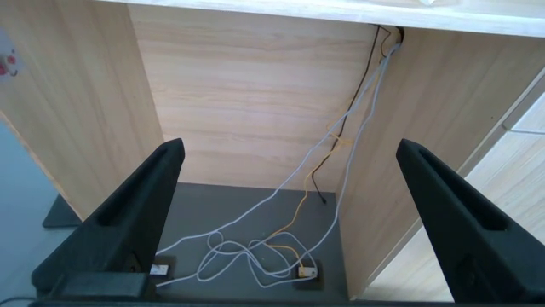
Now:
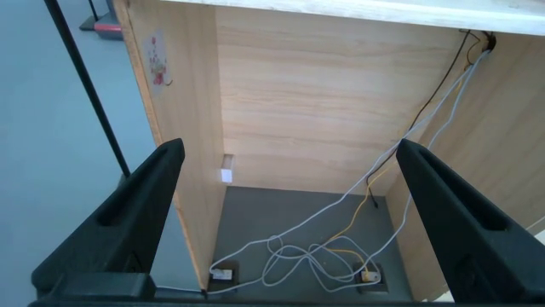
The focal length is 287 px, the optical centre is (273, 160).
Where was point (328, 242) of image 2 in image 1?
[269, 238]
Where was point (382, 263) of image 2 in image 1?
[322, 259]
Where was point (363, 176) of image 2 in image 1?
[308, 172]
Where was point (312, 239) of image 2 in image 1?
[253, 235]
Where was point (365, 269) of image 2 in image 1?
[300, 264]
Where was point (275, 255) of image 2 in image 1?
[213, 251]
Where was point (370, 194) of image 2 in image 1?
[317, 190]
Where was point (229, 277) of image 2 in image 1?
[164, 272]
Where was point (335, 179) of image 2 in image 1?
[281, 175]
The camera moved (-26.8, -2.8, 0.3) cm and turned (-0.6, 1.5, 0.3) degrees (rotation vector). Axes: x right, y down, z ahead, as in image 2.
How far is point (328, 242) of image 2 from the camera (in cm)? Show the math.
In image 1: (269, 238)
Lens distortion: small
Without the rotation = (269, 238) rotated by (0.6, -1.5, -0.3) degrees = (262, 235)
Disparity in x = 262 - 328 = -66 px
Pixels from centre = 262 - 273 = -11 px
Depth = (focal length * move right - pixels from centre * move ahead) / disparity = (287 * (-26.8) - (-11) * 0.3) / (-66) = (-7691.6 - (-3.3)) / (-66) = -7688.3 / (-66) = 116.5 cm
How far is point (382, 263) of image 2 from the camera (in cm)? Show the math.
In image 1: (322, 259)
Lens distortion: small
Without the rotation = (322, 259) rotated by (0.6, -1.5, -0.3) degrees = (315, 255)
Disparity in x = 315 - 382 = -67 px
Pixels from centre = 315 - 273 = 42 px
Depth = (focal length * move right - pixels from centre * move ahead) / disparity = (287 * (-26.8) - 42 * 0.3) / (-67) = (-7691.6 - 12.6) / (-67) = -7704.2 / (-67) = 115.0 cm
